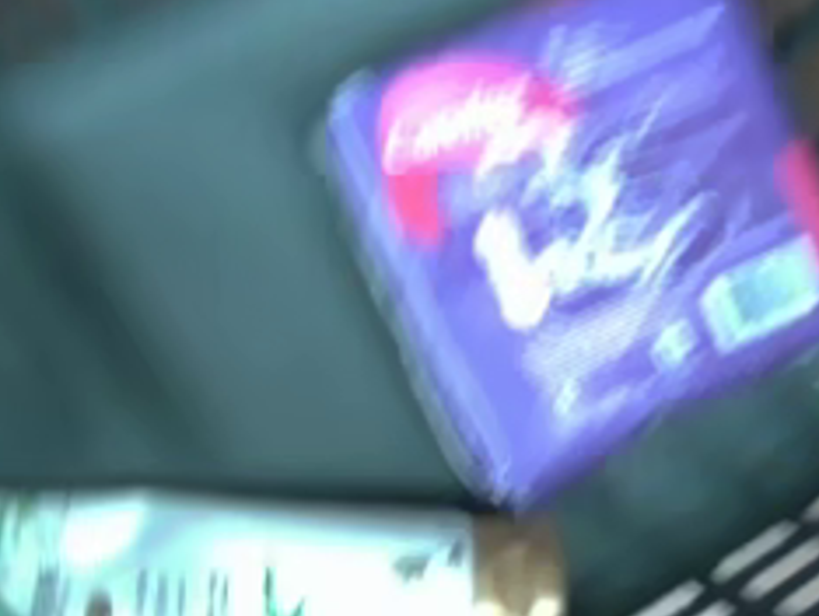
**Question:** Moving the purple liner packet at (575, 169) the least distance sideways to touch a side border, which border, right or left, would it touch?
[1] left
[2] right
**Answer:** 2

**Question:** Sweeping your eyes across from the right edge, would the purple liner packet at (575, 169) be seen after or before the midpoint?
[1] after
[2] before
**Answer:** 2

